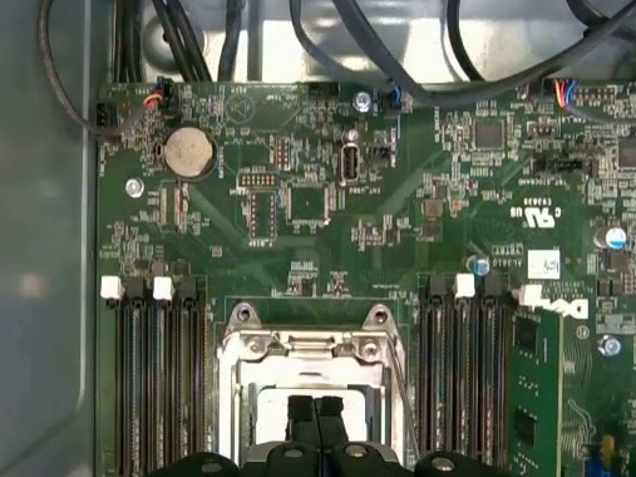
Query: Would you say the spot at (379, 261) sits under 0.1 m away from the camera?
Result: no
Query: Is the separation between the spot at (221, 472) and the camera under 0.2 m?
Result: yes
Query: Depth to the spot at (265, 370), please. (Unit: meters)
Result: 0.200 m
